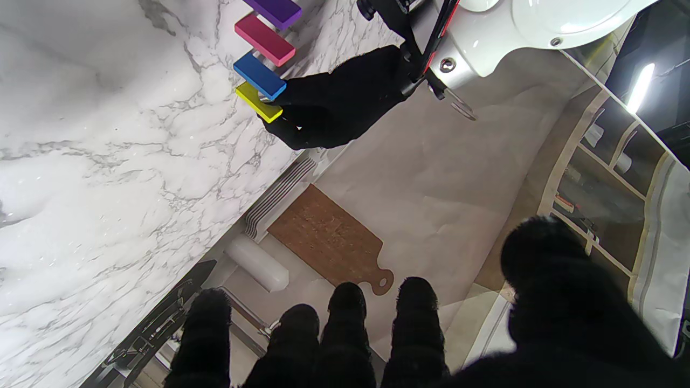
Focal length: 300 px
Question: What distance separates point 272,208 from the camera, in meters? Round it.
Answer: Around 0.71 m.

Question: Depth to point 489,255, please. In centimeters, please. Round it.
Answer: Around 77 cm.

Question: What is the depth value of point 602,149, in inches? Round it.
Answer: Around 41 in.

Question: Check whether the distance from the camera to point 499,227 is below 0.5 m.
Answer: No.

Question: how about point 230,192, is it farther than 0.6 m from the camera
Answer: No.

